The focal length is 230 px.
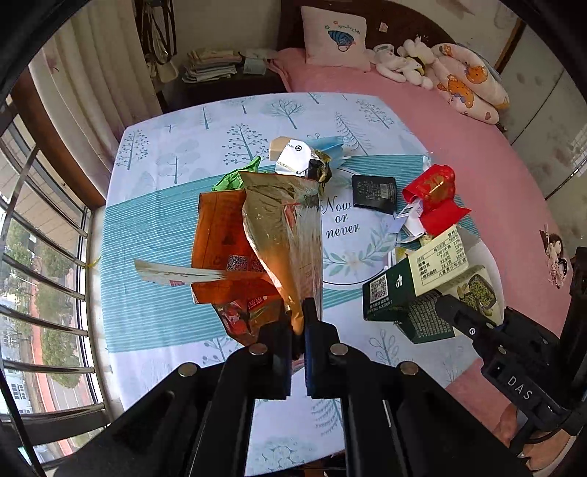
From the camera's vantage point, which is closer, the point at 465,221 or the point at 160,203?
the point at 160,203

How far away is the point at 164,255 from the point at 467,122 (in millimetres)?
1547

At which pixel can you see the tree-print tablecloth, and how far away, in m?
[165,206], 0.268 m

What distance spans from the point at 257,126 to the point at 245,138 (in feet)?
0.14

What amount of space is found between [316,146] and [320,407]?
314 millimetres

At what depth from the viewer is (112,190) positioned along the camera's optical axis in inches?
10.56

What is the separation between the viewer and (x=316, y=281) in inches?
4.95

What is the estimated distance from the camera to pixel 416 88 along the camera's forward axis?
0.91m

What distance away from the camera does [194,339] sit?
0.21 metres

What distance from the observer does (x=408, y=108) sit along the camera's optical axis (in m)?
0.74

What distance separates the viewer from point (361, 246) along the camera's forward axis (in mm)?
275

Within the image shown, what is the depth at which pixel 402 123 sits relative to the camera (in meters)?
0.43

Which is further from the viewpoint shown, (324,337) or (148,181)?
(148,181)

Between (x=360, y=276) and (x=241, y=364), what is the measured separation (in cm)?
21.4

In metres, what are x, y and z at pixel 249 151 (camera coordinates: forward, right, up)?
(0.322, -0.066, 0.150)

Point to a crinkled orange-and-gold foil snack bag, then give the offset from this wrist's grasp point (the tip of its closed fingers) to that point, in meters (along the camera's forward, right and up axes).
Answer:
(257, 242), offset (-0.031, -0.015, 0.037)

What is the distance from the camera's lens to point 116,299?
21.0 cm

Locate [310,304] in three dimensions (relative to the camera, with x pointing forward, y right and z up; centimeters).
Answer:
(10.7, 0.9, -2.7)

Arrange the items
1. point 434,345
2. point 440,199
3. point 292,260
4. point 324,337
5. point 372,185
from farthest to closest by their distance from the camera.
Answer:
1. point 372,185
2. point 440,199
3. point 434,345
4. point 292,260
5. point 324,337
